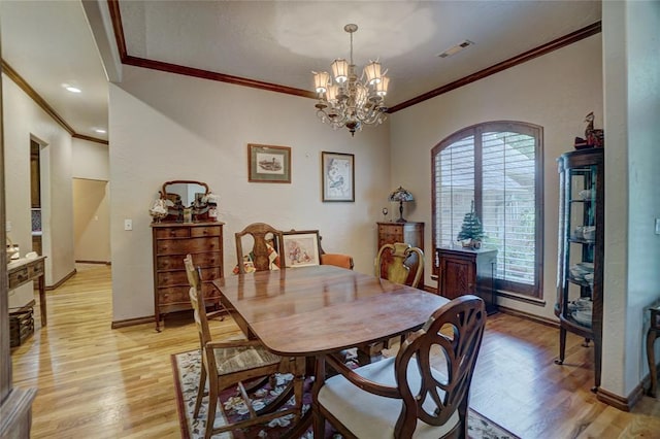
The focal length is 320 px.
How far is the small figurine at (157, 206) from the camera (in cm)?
365.8
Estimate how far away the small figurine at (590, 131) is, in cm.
264.6
